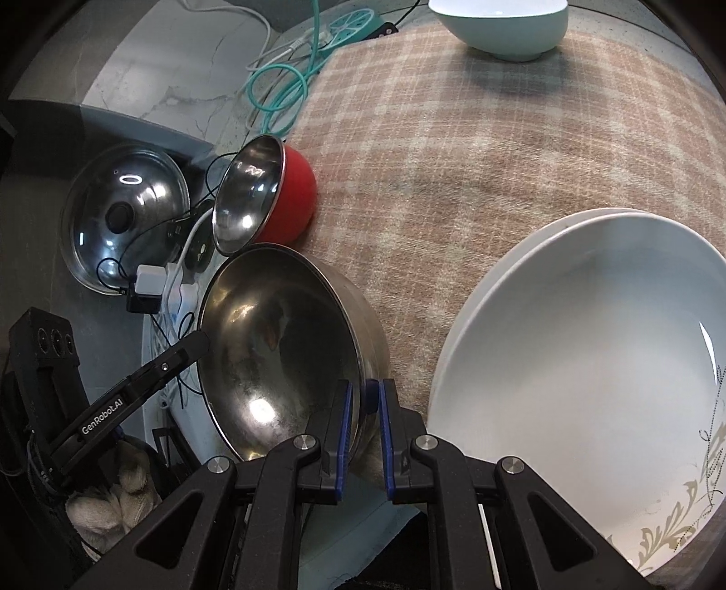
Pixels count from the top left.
Work out how far the point at 468,480 is from the point at 286,283. I need it in cm. Digits only.
15.2
How much distance separates the camera from the point at 187,167? I need it in cm. Digits only.
44.2
closest to cam between the point at 242,406 and the point at 468,480?
point at 468,480
Estimate the distance from the camera to the point at 486,129. I need it in cm. Digits only.
14.4
